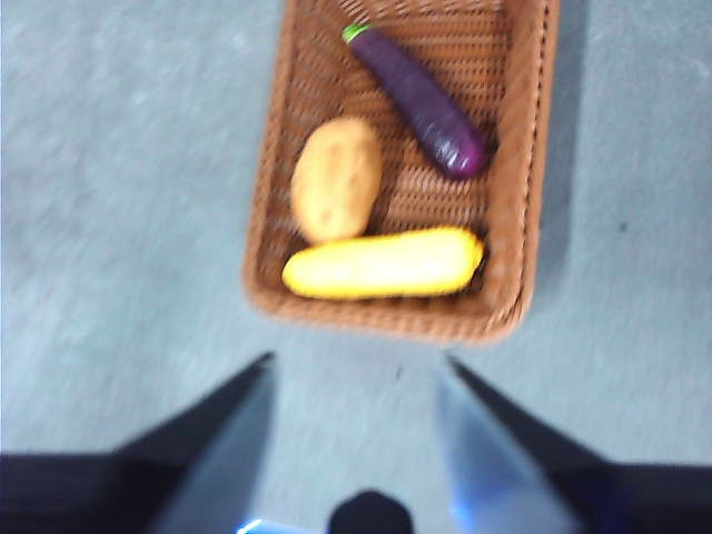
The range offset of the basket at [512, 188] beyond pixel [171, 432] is 23.3 cm.
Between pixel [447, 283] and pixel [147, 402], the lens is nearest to pixel [447, 283].
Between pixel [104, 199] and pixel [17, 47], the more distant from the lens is pixel [17, 47].
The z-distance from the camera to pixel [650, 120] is 35.0 cm.
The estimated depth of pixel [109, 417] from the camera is 43.1 cm.
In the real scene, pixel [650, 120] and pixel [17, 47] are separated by 62.8 cm, point to point.
